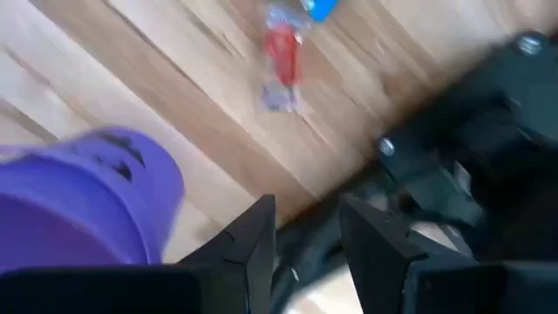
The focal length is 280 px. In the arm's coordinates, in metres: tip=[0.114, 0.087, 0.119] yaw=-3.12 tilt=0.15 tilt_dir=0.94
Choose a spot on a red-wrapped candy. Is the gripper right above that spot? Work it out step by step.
Red-wrapped candy: at (281, 54)
Spot straight below the gripper: (314, 102)
Gap right in the picture ≈ -0.026 m
Gap up in the picture ≈ 0.038 m
Picture right, in the arm's axes = (cos(yaw), sin(yaw)) = (cos(-3.12), sin(-3.12)) = (-1.000, -0.022)
Picture up, in the arm's axes = (-sin(yaw), cos(yaw)) = (0.022, -1.000)
Move = gap right × picture right + gap up × picture up = -0.026 × (-1.000, -0.022) + 0.038 × (0.022, -1.000) = (0.027, -0.037) m
Goal = tip + move = (0.114, 0.087) + (0.027, -0.037) = (0.141, 0.050) m
Length of the move = √(0.027² + (-0.037)²) = 0.046 m
Lined up (within 0.02 m)? 0.046 ≥ 0.02, so no
